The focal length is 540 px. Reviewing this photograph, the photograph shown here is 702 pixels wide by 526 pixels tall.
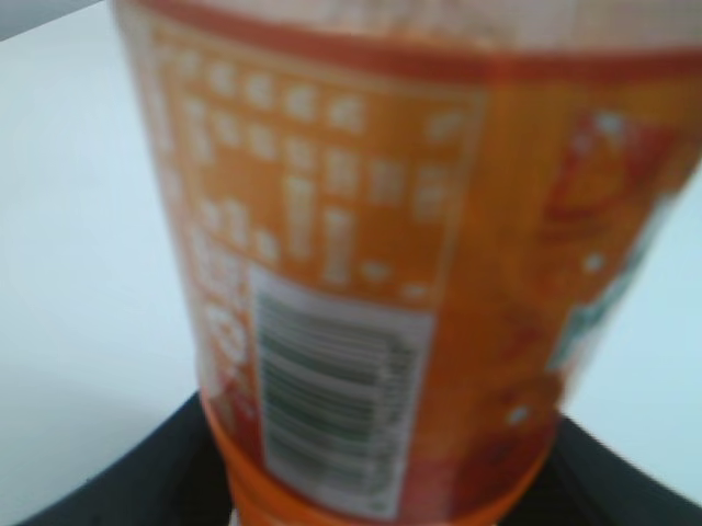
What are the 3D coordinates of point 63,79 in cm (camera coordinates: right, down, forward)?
(-16.1, -9.3, 30.1)

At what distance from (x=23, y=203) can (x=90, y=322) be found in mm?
74

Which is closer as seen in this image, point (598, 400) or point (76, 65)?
point (598, 400)

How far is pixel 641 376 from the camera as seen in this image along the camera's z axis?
0.649ft

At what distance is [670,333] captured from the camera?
21.5 cm

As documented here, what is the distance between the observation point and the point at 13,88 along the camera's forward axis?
287mm

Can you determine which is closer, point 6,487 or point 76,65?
point 6,487

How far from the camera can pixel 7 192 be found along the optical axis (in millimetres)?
236

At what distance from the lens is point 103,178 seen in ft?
0.83

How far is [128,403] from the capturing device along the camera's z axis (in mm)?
178

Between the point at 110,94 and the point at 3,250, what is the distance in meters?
0.12

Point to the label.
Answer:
[351, 274]

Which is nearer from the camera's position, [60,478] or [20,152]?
[60,478]

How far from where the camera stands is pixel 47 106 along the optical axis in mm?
281

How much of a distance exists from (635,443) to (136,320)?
0.18 meters

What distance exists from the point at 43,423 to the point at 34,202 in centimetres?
10.7

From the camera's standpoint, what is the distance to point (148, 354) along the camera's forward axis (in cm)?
19.2

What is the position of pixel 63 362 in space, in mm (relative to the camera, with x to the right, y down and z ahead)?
(-99, 39, 186)
